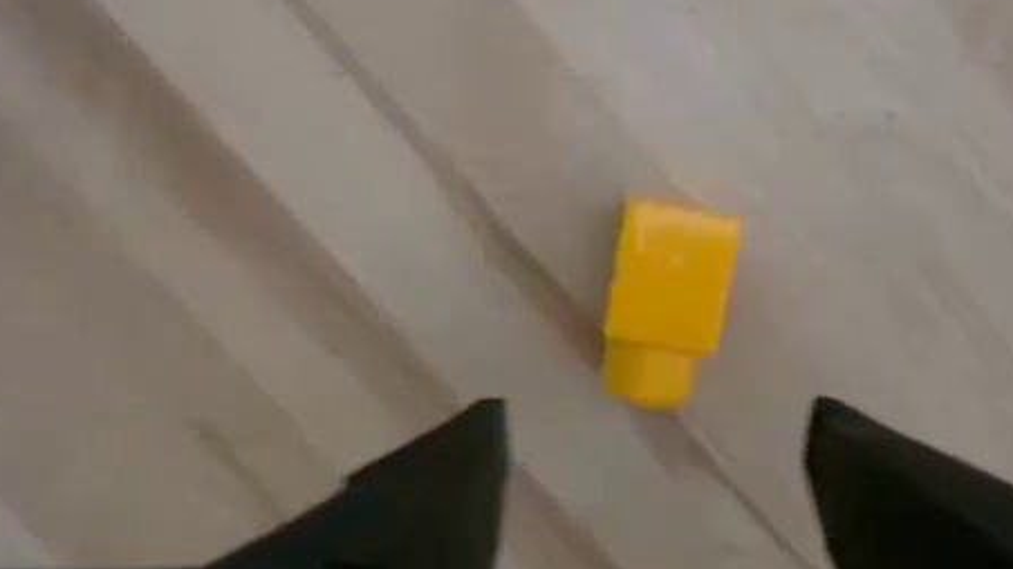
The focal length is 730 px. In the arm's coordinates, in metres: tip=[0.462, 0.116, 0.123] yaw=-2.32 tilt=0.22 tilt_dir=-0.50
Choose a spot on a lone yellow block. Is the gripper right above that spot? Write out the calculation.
Lone yellow block: at (666, 296)
Spot straight below the gripper: (653, 314)
Error right in the image ≈ 0.003 m
Error up in the image ≈ 0.006 m
Image right, in the arm's axes = (cos(yaw), sin(yaw)) = (cos(-2.32), sin(-2.32)) = (-0.681, -0.732)
Image up, in the arm's axes = (-sin(yaw), cos(yaw)) = (0.732, -0.681)
Move = error right × image right + error up × image up = 0.003 × (-0.681, -0.732) + 0.006 × (0.732, -0.681) = (0.002, -0.006) m
New position = tip + move = (0.462, 0.116) + (0.002, -0.006) = (0.464, 0.110) m
Distance to move = √(0.002² + (-0.006)²) = 0.006 m
Lined up (within 0.02 m)? 0.006 < 0.02, so yes
